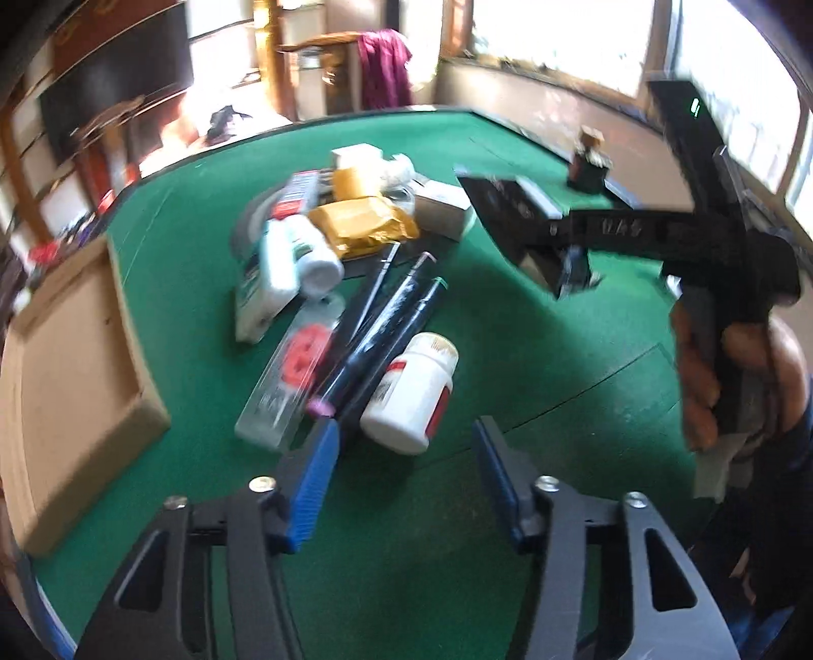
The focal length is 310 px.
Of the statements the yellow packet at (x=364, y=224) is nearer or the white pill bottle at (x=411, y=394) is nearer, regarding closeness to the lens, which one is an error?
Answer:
the yellow packet is nearer
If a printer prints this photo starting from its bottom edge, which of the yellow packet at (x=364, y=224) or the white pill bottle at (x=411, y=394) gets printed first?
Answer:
the white pill bottle
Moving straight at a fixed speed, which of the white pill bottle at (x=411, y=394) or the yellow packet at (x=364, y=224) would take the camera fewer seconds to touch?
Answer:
the white pill bottle
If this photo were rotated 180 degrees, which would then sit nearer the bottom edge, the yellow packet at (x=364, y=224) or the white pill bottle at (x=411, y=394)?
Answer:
the yellow packet
